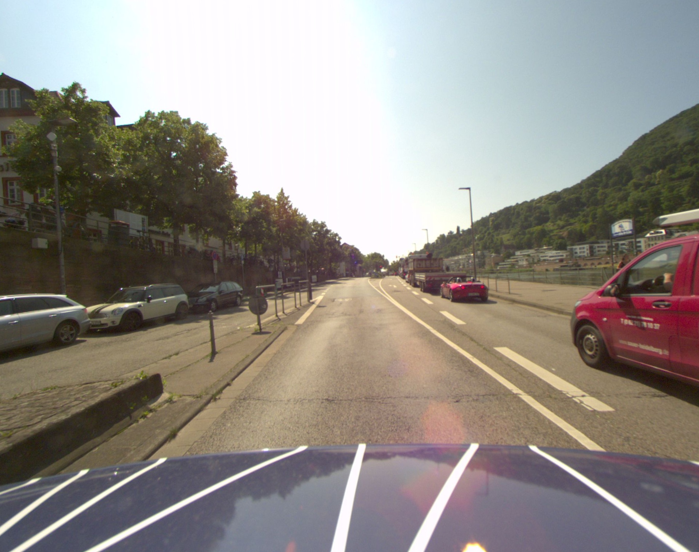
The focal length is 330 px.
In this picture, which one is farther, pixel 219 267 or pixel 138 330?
pixel 219 267

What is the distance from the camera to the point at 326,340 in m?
8.63

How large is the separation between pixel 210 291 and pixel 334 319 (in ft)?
28.9

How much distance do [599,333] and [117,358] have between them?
32.1 ft

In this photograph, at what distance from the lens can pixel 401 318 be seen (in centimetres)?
1165

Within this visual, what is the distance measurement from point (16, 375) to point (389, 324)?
8769 mm

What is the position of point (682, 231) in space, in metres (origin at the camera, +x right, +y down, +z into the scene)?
(3.78, -0.51, 3.62)

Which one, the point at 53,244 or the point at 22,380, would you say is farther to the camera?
the point at 53,244

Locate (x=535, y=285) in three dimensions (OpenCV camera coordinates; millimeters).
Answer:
(12453, 640, 21616)

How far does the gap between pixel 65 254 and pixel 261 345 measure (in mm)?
9325

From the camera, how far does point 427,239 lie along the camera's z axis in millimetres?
47778

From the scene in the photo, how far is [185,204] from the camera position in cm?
2158

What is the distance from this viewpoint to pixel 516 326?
903 cm

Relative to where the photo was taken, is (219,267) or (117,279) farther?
(219,267)

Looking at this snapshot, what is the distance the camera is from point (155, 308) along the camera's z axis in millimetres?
12335

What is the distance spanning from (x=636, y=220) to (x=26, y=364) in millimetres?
21504

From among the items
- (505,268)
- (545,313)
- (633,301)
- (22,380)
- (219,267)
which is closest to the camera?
(633,301)

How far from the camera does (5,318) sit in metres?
8.01

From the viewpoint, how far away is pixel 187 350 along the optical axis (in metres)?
8.55

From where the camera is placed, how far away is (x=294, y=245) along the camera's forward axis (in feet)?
123

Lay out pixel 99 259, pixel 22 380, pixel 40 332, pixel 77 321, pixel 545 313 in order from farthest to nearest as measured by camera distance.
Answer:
pixel 99 259 → pixel 545 313 → pixel 77 321 → pixel 40 332 → pixel 22 380

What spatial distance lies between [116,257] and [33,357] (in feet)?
22.7

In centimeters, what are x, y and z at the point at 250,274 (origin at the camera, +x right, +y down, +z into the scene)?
(-801, -12, 2753)
